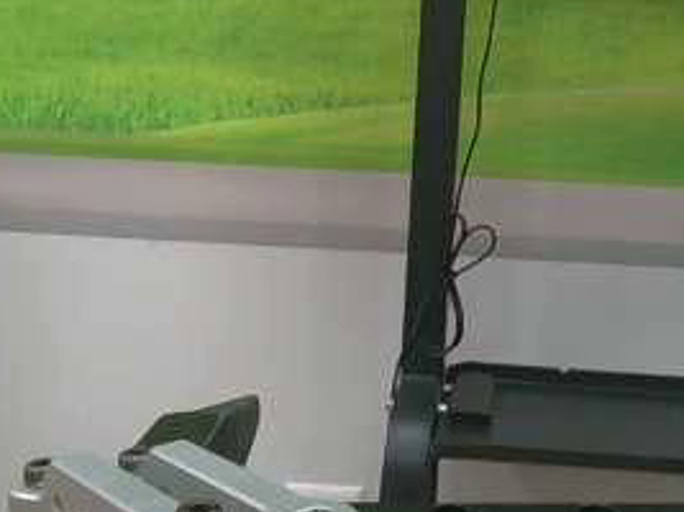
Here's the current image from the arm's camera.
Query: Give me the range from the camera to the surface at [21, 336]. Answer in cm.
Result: About 113.2 centimeters from the camera.
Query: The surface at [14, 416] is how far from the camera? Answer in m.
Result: That's 1.146 meters.
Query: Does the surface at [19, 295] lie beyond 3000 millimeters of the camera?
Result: No.
